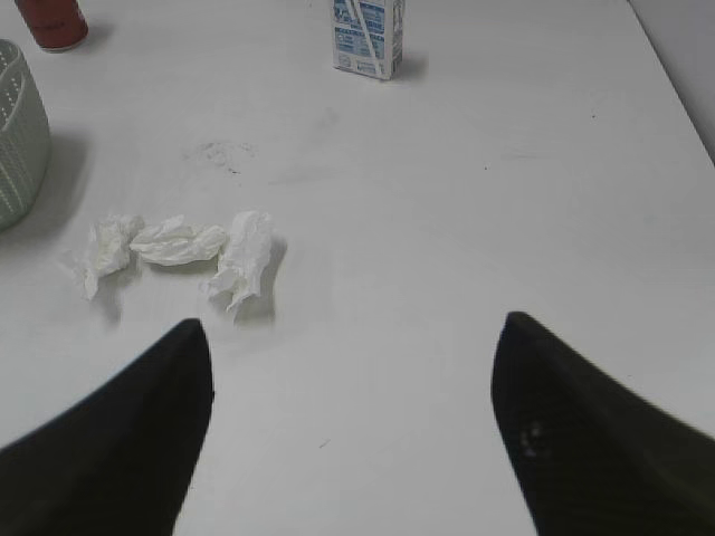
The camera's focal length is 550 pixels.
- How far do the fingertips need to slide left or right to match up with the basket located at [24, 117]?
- Left: 24.6 centimetres.
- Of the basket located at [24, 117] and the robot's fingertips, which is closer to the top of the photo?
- The basket located at [24, 117].
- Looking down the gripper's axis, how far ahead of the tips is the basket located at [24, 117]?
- 33.3 centimetres.
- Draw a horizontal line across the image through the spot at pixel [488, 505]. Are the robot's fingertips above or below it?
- Above.
